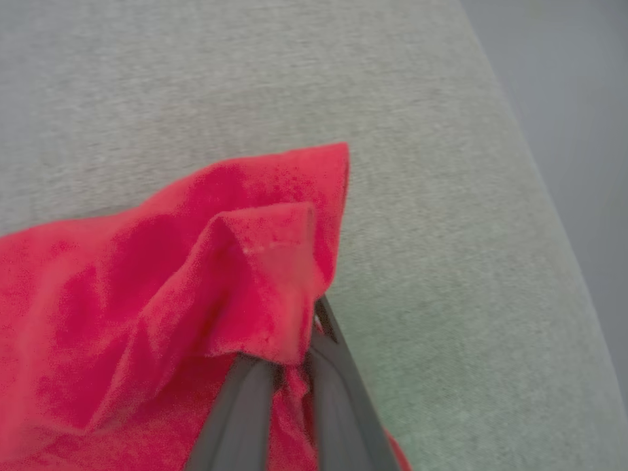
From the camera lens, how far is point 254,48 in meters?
0.177

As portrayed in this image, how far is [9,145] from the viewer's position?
0.467 feet

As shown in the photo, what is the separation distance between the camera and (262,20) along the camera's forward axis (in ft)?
0.604

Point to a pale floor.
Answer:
(616, 126)

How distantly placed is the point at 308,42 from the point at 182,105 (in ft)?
0.257

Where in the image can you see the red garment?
[141, 302]

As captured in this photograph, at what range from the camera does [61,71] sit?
0.157m

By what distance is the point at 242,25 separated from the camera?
0.593 feet

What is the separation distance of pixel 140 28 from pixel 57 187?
3.83 inches

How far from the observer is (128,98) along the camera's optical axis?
0.157m

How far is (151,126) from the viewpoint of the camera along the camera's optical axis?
0.507 ft

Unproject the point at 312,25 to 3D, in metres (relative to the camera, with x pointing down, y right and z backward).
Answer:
(-0.119, -0.001, -0.188)

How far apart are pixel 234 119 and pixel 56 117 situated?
3.34 inches

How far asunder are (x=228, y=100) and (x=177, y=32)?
0.174ft

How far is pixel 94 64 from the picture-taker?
160 millimetres

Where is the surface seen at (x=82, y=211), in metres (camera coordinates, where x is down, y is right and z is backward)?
(-0.010, -0.102, -0.139)
